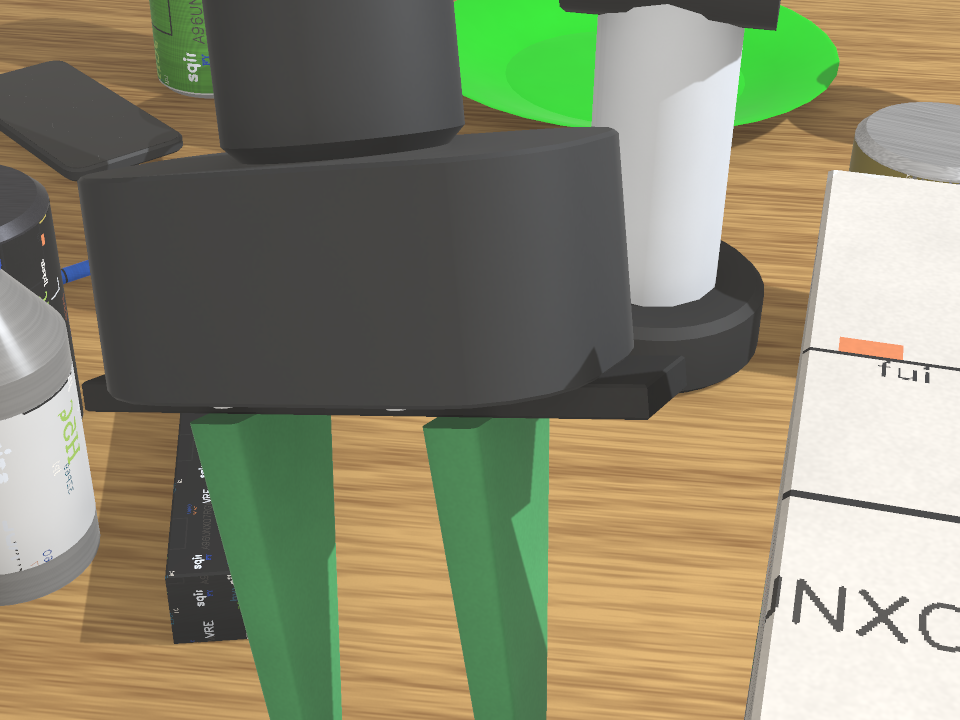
What distance separates the phone at x=78, y=121 from the camera?
Answer: 34.9 in
Could you tell me how far apart the point at x=474, y=201 and the phone at x=78, y=121 really are?
Answer: 27.7 in
From the camera's viewpoint, is the point at x=953, y=620 closer in than the point at x=699, y=707?
Answer: yes
what is distance between the point at x=877, y=55 and the point at x=953, y=620
Answer: 36.0 in
